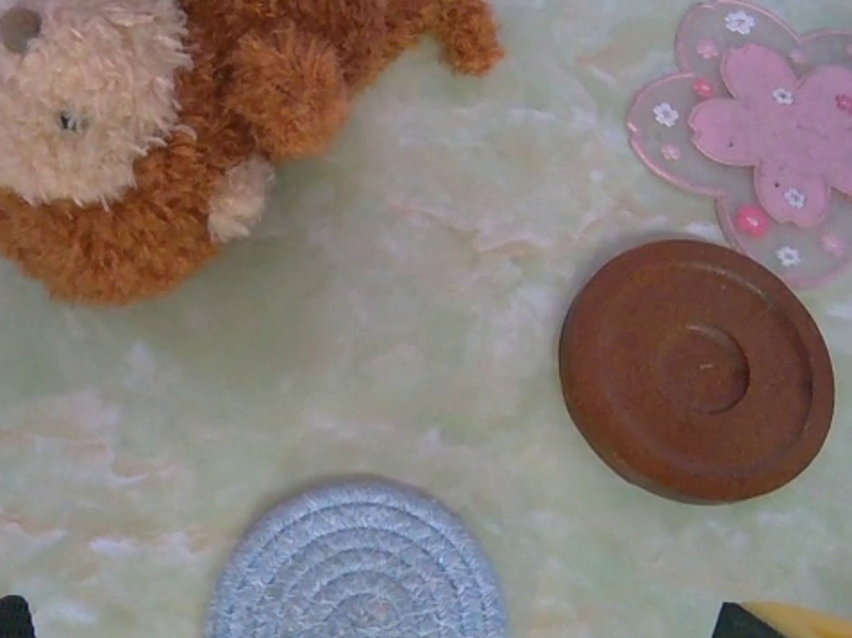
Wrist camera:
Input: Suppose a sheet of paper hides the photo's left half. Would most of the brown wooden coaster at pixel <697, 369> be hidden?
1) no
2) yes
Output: 1)
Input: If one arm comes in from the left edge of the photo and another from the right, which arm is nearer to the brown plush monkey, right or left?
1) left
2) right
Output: 1)
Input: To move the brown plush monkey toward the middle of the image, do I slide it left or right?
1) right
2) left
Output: 1)
